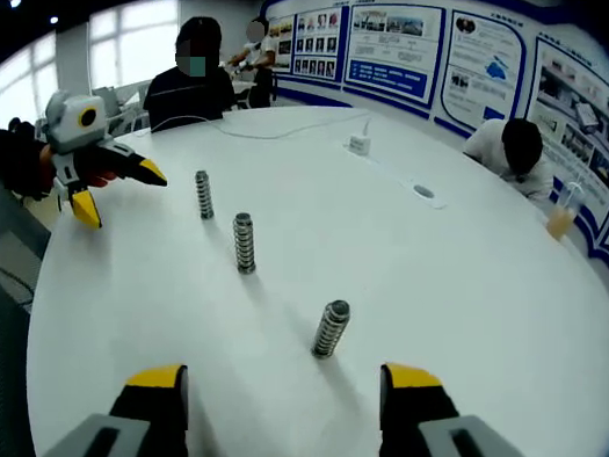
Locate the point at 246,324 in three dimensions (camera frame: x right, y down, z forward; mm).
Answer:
(-44, 73, 173)

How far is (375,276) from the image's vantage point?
22.8cm

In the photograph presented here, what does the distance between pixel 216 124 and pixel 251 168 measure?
34.4 cm

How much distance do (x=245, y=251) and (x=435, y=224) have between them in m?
0.272

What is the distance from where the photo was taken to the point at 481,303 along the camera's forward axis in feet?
0.696

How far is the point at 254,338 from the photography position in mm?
164

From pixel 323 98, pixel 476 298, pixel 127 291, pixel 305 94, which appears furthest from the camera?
pixel 305 94

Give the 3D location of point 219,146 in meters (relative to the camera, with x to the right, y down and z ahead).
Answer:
(-0.171, -0.173, 0.467)

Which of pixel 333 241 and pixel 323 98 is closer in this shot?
pixel 333 241

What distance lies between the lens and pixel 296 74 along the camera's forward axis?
125.25 inches

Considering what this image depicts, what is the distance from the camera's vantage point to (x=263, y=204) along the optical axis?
304 mm

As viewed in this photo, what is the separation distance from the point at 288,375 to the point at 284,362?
0.010m

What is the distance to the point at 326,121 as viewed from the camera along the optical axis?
2.401ft

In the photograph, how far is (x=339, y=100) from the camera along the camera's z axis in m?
2.726

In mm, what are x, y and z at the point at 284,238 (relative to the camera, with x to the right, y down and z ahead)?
(-21, 10, 257)

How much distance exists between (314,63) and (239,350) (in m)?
3.536

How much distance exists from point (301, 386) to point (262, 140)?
0.486m

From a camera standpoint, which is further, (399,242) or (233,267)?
(399,242)

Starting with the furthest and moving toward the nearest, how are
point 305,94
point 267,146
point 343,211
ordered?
point 305,94 > point 267,146 > point 343,211

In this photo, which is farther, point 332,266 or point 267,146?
point 267,146

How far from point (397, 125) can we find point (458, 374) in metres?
0.953

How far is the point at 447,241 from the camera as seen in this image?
0.293 meters

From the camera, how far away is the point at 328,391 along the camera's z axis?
138 millimetres
